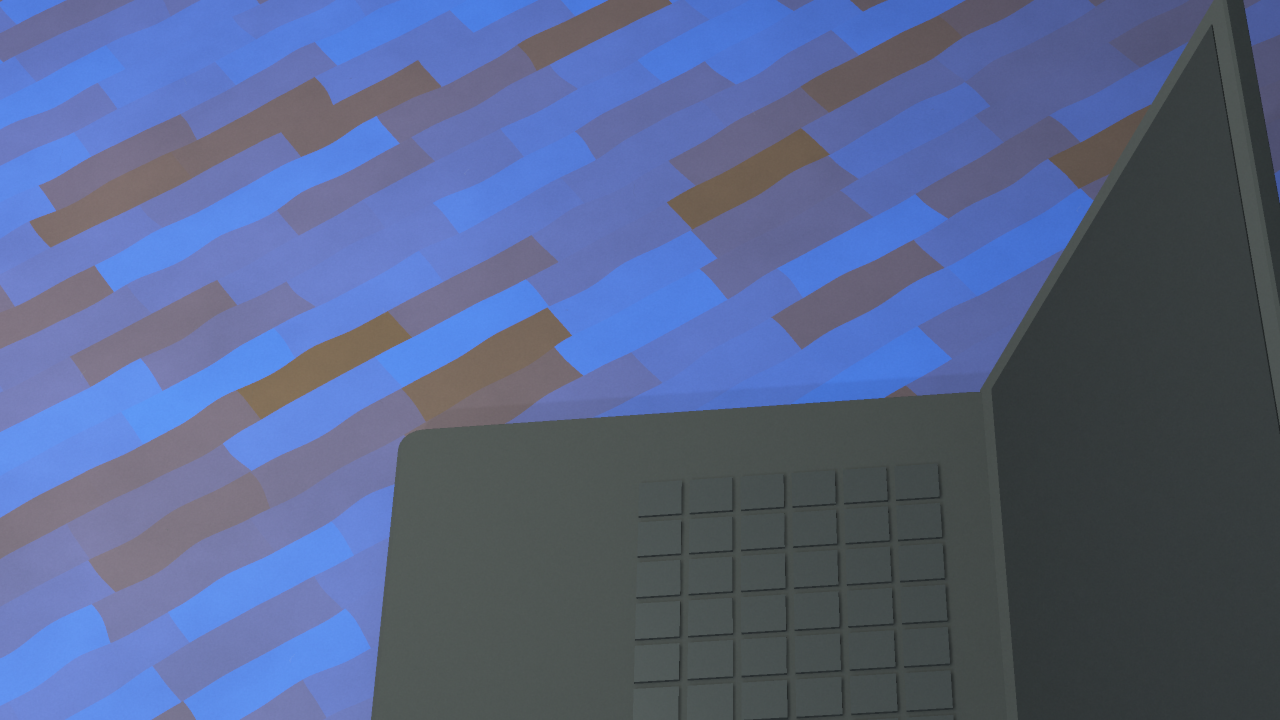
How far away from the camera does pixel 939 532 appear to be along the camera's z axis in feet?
3.542

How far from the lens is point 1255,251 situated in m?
0.906

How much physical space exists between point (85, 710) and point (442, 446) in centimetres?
16.6

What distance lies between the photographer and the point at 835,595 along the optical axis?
106.6 centimetres

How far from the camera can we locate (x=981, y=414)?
1117 millimetres

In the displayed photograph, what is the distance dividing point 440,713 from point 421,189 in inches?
11.17

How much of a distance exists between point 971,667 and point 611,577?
137 millimetres

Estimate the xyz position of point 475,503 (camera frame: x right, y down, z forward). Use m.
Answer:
(-0.062, 0.054, 1.118)

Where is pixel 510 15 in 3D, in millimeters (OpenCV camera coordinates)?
(-58, -153, 1327)

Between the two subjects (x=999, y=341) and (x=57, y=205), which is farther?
(x=57, y=205)

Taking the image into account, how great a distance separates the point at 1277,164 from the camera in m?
1.204

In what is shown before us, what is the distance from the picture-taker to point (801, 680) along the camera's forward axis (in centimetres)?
104.2

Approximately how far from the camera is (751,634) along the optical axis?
1.060m

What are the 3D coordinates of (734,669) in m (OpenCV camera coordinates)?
(0.033, 0.109, 1.051)

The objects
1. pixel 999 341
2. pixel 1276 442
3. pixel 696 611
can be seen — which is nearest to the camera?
pixel 1276 442

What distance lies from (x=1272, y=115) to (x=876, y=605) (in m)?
0.304

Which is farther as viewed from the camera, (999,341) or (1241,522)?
(999,341)

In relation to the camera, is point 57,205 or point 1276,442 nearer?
point 1276,442

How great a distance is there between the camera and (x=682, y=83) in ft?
4.206

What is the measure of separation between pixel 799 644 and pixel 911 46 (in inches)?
13.06

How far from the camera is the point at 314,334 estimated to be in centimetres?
120.6

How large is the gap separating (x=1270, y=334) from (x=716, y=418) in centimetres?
29.7

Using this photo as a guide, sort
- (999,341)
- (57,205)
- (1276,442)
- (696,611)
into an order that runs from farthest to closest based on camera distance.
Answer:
1. (57,205)
2. (999,341)
3. (696,611)
4. (1276,442)
